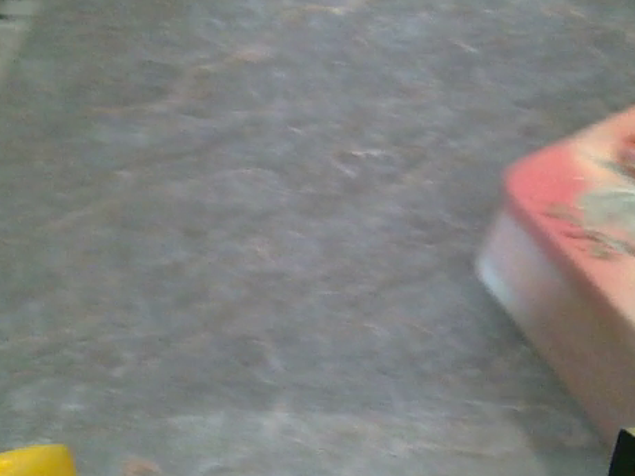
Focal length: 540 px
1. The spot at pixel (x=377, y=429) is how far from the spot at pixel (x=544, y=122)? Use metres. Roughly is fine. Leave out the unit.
0.26
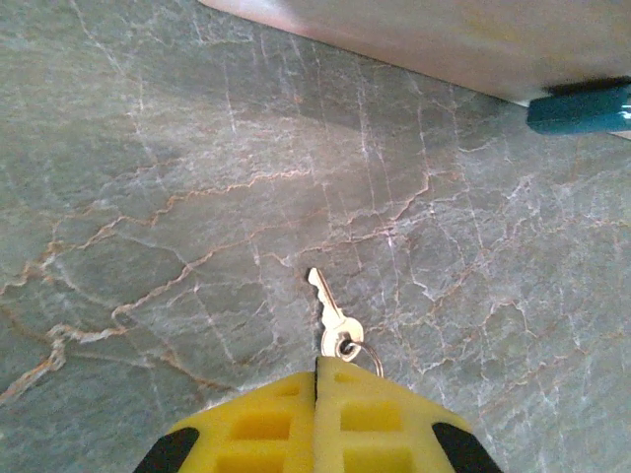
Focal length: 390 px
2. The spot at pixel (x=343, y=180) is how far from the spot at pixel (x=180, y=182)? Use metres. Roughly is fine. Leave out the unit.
0.04
